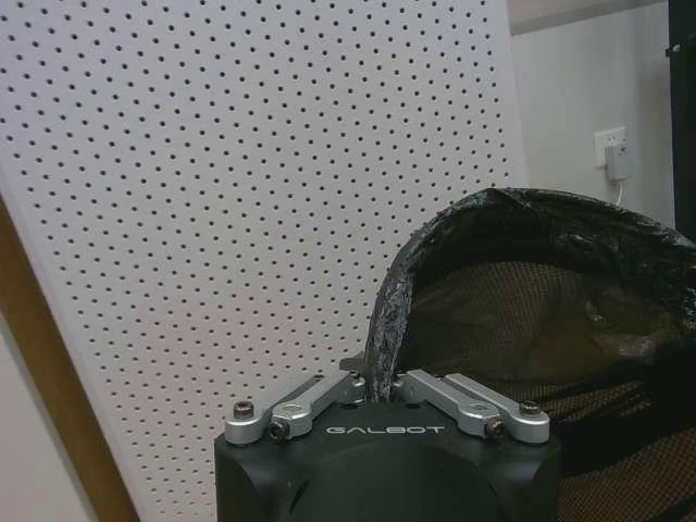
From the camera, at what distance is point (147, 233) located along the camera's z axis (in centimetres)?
42.3

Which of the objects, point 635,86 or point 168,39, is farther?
point 635,86

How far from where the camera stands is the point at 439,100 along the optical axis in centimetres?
44.0

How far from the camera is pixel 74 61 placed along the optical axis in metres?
0.382

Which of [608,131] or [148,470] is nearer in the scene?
[148,470]

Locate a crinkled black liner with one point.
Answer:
[522,225]

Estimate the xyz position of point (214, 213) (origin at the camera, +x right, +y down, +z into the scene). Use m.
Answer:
(-0.136, -0.054, 0.429)

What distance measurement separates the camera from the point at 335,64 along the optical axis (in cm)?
41.7

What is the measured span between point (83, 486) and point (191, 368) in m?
0.234

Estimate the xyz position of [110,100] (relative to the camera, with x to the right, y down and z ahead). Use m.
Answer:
(-0.222, -0.155, 0.393)

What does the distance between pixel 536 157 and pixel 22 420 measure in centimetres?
107.9

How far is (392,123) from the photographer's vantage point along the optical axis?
0.437m

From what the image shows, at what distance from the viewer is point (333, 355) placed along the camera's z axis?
482 mm

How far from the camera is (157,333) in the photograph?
0.446m

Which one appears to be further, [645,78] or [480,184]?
[645,78]

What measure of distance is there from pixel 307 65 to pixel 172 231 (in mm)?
210

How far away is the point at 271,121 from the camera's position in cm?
41.9

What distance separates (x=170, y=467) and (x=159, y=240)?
0.843ft
